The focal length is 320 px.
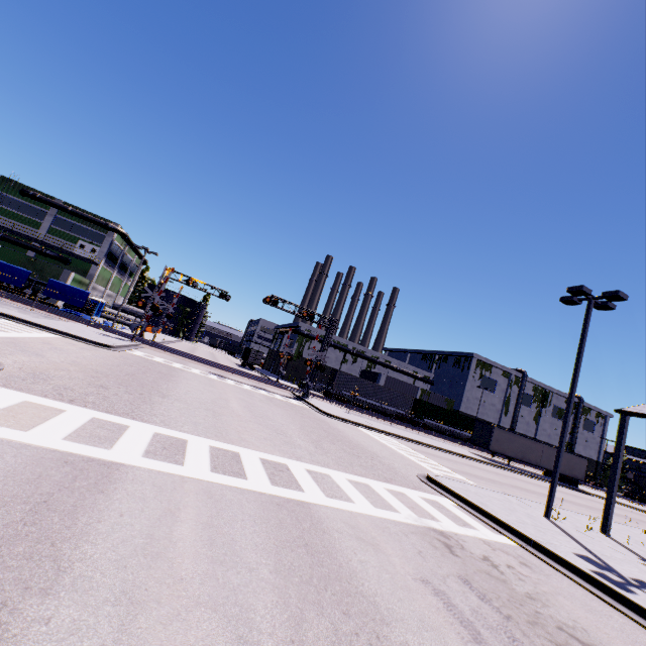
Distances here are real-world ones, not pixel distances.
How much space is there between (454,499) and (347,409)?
83.3ft

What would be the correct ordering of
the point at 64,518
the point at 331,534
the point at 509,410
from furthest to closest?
the point at 509,410, the point at 331,534, the point at 64,518

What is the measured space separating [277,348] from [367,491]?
59.7 meters

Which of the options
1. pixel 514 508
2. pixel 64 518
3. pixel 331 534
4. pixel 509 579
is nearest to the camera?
pixel 64 518

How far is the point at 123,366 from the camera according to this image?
1605 cm

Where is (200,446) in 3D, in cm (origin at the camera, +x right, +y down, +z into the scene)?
(-314, 317, 827)

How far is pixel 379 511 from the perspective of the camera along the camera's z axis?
8047mm

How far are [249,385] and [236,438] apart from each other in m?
19.3

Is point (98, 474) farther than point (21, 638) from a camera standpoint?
Yes

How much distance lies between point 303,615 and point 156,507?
104 inches

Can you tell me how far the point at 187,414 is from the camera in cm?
1107

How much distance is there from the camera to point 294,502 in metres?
6.84

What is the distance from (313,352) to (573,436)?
64.5 meters

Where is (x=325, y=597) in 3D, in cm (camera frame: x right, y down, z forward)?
(3, 355, 419)

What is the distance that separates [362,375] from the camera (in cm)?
6094

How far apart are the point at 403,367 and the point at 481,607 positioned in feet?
205

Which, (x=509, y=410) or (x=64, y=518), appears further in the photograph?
(x=509, y=410)

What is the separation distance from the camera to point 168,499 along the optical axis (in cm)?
524

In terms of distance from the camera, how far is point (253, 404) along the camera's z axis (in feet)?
60.7

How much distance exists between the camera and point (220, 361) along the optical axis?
49781 millimetres

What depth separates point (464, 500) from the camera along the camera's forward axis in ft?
38.2

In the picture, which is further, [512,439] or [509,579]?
[512,439]

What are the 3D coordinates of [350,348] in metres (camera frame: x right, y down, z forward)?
(5.31, 4.92, 61.78)
